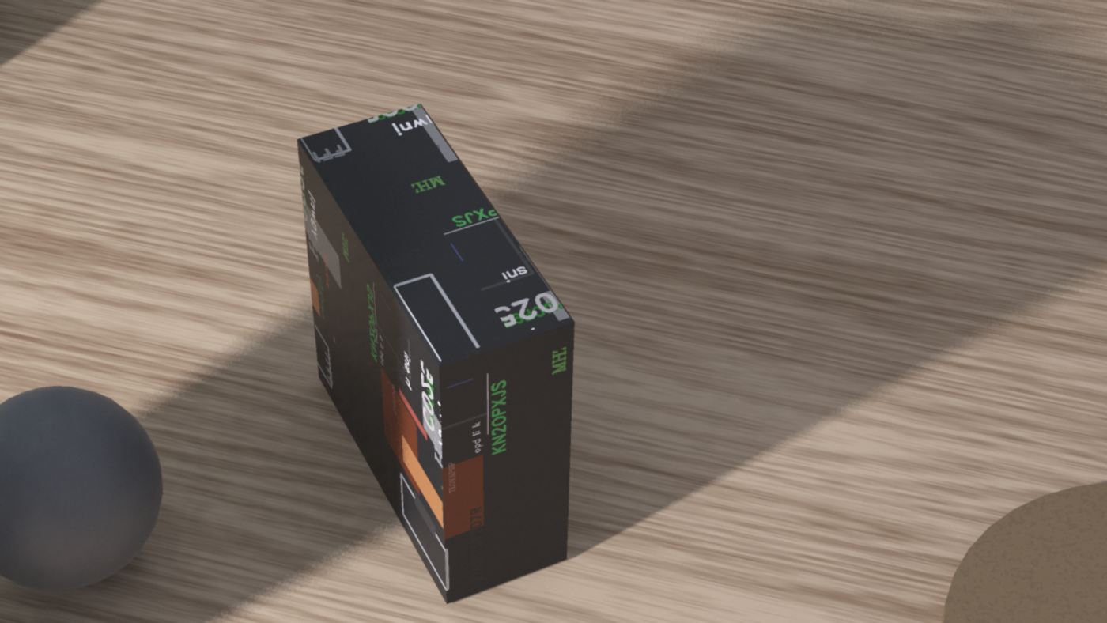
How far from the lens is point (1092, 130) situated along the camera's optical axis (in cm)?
55.3

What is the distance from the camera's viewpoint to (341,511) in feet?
1.49

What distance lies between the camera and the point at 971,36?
0.58 m

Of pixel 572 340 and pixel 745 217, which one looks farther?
pixel 745 217

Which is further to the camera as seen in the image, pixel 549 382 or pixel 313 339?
pixel 313 339

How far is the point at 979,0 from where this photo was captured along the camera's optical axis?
59.5cm

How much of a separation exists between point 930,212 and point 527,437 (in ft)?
0.54

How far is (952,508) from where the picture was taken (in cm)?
45.6

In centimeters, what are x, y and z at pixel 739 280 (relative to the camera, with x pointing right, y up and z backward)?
(4.6, 0.8, -50.8)

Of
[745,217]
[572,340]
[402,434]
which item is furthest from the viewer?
[745,217]

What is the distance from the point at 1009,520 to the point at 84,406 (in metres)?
0.20

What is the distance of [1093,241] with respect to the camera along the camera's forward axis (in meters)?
0.52

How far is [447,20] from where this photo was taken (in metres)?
0.58

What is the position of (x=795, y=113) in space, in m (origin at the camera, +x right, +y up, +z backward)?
(0.066, 0.054, -0.556)

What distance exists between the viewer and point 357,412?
1.495 ft

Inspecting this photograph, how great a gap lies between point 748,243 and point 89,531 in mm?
189

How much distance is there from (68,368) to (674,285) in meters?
0.15
